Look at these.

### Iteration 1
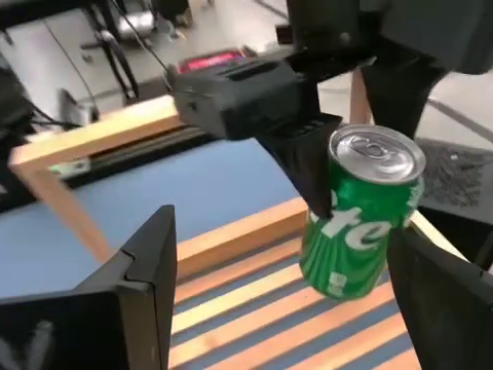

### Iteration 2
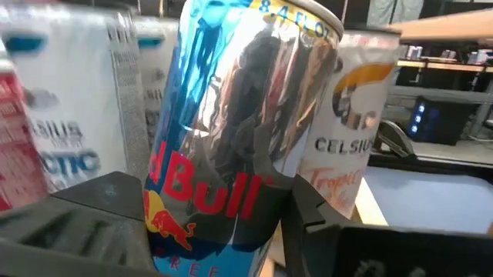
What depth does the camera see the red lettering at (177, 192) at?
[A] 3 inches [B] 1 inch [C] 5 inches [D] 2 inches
A
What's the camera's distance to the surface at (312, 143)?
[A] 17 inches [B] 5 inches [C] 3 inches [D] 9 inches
B
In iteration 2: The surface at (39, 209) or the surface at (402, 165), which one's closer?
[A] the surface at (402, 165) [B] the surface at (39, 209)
B
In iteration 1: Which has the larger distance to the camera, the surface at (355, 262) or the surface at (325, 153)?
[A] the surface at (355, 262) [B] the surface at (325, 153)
A
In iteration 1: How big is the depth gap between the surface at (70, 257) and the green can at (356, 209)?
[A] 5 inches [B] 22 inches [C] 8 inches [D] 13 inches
C
